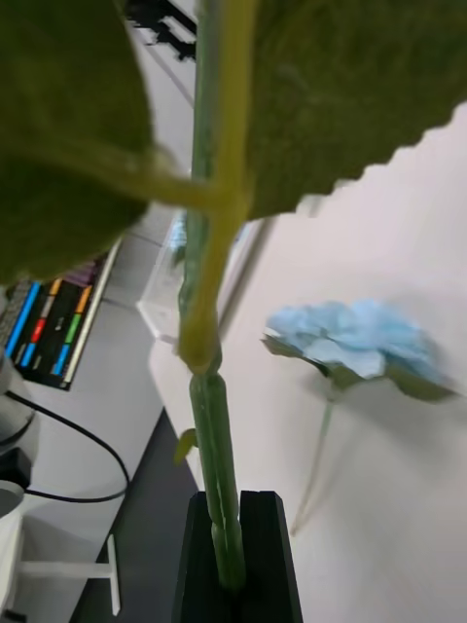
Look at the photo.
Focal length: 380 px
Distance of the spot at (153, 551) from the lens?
233.2 centimetres
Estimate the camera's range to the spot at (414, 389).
35.4 centimetres
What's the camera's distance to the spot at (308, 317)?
36.8 centimetres
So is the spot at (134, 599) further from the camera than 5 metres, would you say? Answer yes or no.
no
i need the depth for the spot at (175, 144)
236.0 centimetres
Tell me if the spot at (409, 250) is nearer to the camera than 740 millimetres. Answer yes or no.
yes
